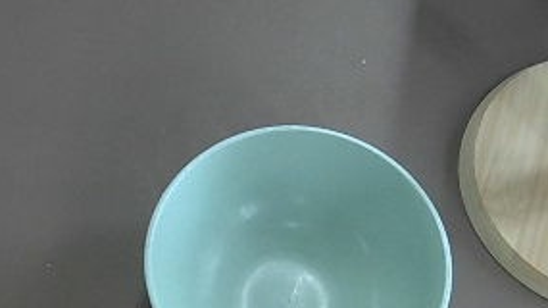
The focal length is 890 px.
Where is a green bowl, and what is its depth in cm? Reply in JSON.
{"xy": [300, 255], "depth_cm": 43.3}
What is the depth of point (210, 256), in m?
0.423
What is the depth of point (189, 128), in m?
0.474
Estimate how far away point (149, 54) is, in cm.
49.0
